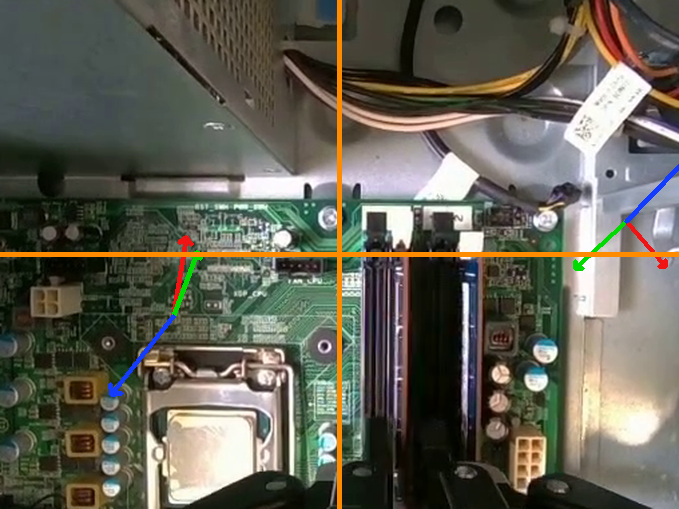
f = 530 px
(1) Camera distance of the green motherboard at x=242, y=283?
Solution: 7.2 in
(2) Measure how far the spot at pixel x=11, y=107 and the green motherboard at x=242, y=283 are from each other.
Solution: 3.7 in
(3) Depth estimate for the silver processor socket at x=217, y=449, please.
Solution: 7.0 in
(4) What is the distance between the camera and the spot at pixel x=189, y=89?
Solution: 3.5 in
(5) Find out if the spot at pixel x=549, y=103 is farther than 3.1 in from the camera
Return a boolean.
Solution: True
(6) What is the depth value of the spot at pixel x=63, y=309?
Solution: 6.9 in
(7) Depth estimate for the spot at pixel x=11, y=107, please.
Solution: 4.0 in
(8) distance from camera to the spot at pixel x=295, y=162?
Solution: 7.4 in
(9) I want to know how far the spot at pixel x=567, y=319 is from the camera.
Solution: 7.3 in
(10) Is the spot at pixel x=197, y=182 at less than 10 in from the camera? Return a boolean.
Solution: True
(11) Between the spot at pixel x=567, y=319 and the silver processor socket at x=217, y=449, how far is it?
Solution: 5.1 in
